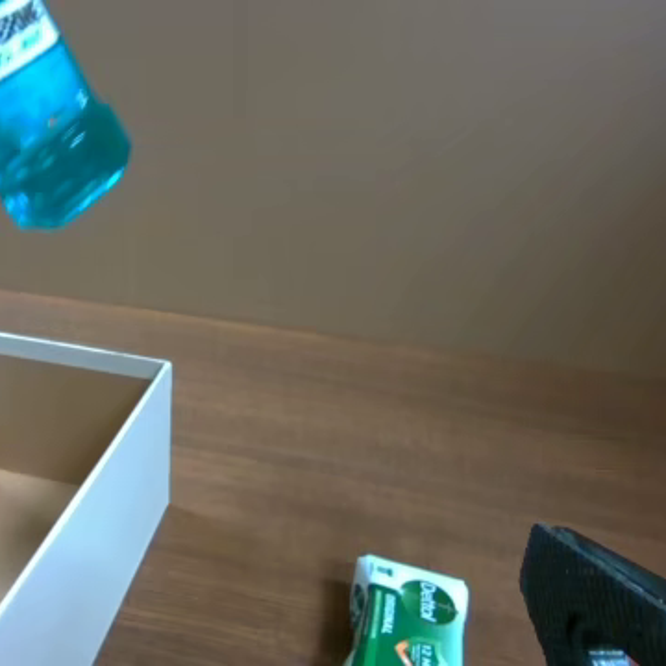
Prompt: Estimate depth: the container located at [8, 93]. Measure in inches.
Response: 10.6 inches.

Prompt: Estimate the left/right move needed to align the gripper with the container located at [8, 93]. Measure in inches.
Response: Left by 4.4 inches.

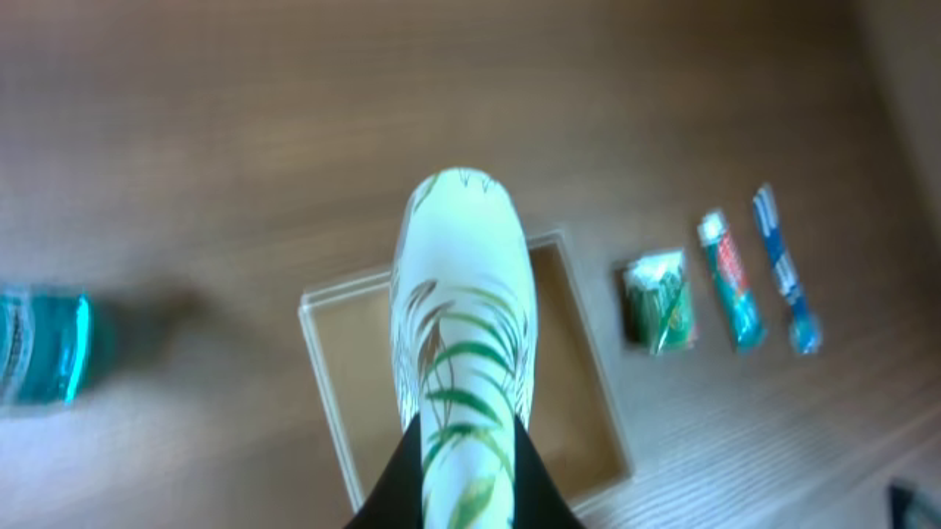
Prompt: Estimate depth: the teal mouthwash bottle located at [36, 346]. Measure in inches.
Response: 10.7 inches.

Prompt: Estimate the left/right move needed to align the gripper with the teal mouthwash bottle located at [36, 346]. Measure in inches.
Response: Left by 9.9 inches.

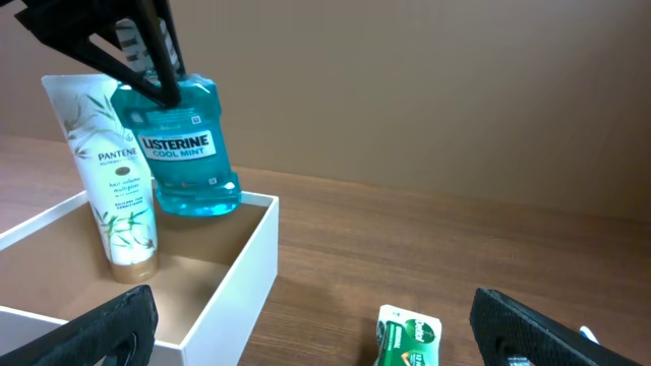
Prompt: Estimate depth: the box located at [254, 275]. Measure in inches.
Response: 11.3 inches.

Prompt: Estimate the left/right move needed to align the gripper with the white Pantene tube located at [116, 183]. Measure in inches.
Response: Left by 7.6 inches.

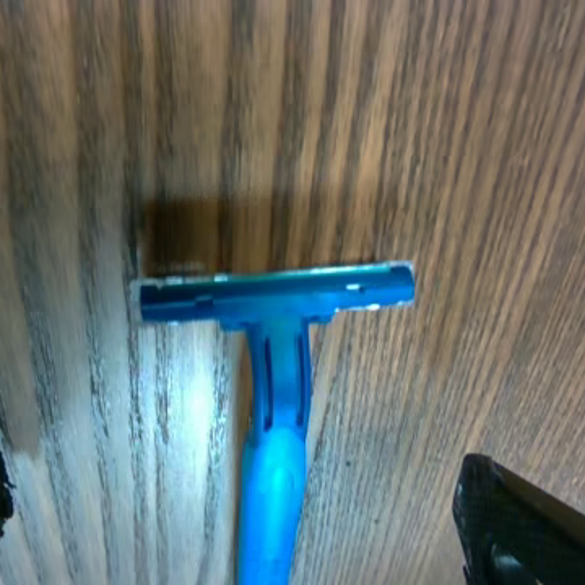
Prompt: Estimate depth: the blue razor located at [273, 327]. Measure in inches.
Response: 3.1 inches.

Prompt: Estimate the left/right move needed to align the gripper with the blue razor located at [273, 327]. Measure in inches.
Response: Right by 0.3 inches.

